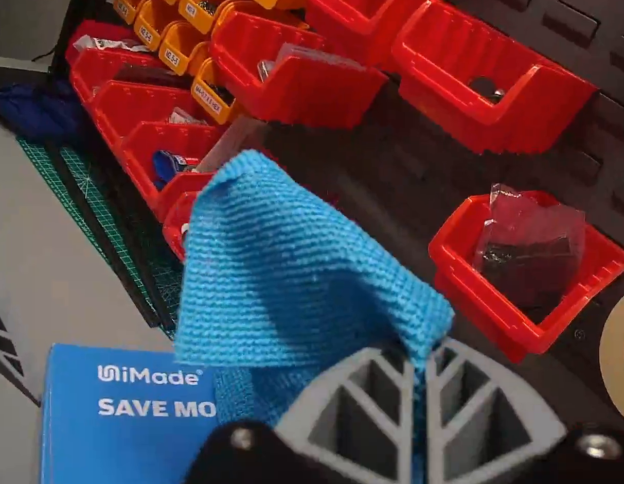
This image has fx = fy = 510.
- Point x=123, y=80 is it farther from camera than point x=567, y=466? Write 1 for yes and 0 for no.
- 1
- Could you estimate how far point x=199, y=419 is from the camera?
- 21.0 cm
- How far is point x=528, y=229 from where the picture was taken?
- 33.8 cm
